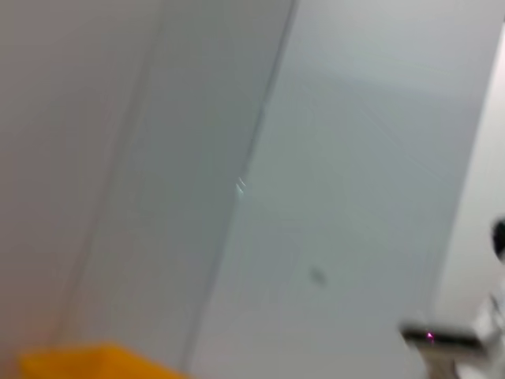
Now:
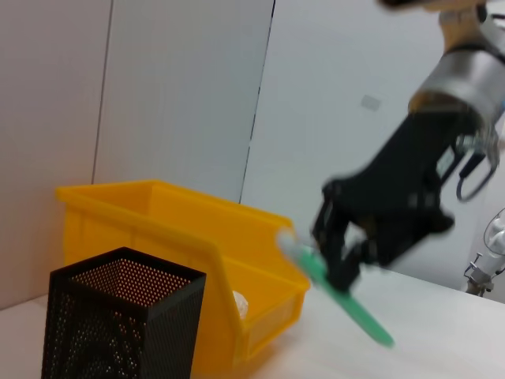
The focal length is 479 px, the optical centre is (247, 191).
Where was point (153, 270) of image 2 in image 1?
out of view
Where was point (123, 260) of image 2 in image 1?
out of view
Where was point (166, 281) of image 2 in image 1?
out of view
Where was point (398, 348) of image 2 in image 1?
out of view
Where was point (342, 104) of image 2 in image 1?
[296, 279]
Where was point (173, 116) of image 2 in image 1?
[141, 287]
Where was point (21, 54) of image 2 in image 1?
[19, 248]
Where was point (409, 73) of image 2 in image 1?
[354, 260]
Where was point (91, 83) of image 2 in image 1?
[74, 266]
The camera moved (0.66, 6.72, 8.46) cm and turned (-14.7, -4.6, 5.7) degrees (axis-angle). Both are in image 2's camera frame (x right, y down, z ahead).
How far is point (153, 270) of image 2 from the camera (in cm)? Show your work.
Match in image 1: out of view, so can't triangulate
Depth by eye ≈ 34.2 cm
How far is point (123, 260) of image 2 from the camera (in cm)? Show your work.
Match in image 1: out of view, so can't triangulate
Depth by eye ≈ 35.1 cm
